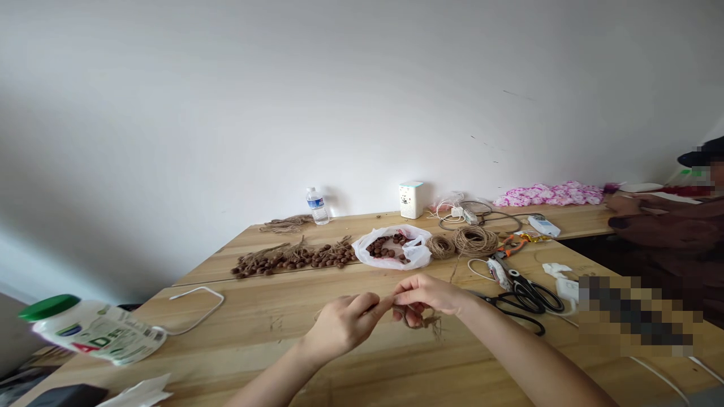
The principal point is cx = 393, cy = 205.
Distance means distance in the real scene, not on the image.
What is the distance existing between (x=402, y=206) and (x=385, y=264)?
0.406 metres

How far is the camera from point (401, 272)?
518 millimetres

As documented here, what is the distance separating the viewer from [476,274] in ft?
1.641

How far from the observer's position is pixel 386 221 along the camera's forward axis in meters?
0.845

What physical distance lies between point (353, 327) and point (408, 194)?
0.630m

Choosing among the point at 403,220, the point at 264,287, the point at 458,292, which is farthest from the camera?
the point at 403,220

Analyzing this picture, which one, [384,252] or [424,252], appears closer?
[424,252]

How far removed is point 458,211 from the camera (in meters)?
0.790

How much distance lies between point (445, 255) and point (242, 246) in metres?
0.774

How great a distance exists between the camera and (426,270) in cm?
52.5

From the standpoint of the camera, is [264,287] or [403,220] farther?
[403,220]

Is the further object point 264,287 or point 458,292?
point 264,287

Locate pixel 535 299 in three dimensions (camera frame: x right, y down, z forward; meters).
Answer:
(0.322, 0.282, 0.409)

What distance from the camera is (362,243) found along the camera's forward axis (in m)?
0.533

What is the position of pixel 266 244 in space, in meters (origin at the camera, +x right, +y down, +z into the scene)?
(-0.501, 0.204, 0.715)

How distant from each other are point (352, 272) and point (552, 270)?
1.792 ft

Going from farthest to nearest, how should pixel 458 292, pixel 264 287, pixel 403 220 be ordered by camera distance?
pixel 403 220
pixel 264 287
pixel 458 292

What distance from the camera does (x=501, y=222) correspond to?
80.1 cm

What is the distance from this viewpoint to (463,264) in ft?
1.765

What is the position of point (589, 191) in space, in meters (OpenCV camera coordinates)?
(1.097, -0.103, 1.011)

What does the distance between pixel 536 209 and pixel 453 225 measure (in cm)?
56.8

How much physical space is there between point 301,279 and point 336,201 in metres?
0.481

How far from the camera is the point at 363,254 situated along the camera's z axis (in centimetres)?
51.2
